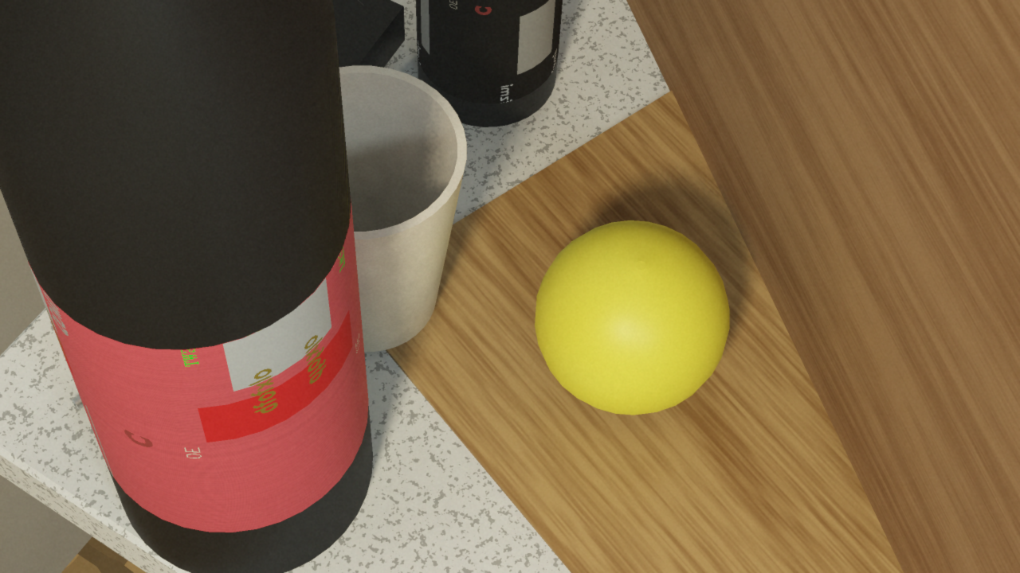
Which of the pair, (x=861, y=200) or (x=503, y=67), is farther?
(x=503, y=67)

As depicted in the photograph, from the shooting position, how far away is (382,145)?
1.972 feet

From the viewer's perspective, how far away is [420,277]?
0.58 metres

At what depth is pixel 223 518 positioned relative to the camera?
53.2 cm

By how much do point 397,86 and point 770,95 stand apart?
0.415 feet

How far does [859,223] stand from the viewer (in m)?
0.54

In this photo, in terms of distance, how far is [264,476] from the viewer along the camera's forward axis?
51.4 centimetres

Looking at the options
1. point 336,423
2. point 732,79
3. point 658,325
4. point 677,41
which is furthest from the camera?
point 677,41

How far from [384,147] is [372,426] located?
0.10 m

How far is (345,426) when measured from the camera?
0.53 m

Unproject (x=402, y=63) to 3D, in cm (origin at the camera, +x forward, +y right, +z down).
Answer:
(69.4, -4.3, -9.0)

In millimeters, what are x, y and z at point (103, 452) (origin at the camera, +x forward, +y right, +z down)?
(538, -127, 52)

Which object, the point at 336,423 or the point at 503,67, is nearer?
the point at 336,423

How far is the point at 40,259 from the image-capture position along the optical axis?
430mm

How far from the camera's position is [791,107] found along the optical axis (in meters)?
0.57

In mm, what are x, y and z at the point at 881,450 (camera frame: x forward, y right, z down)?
(572, 123, 55)

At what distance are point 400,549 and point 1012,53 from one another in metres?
0.27

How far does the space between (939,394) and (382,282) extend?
0.598 ft

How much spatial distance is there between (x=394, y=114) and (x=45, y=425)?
0.16 m

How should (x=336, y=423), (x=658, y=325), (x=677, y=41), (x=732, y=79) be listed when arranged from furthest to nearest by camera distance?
(x=677, y=41) > (x=732, y=79) > (x=658, y=325) > (x=336, y=423)

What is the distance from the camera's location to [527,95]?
669 mm

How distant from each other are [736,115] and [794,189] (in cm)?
4.9

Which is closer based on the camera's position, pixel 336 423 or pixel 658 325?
pixel 336 423
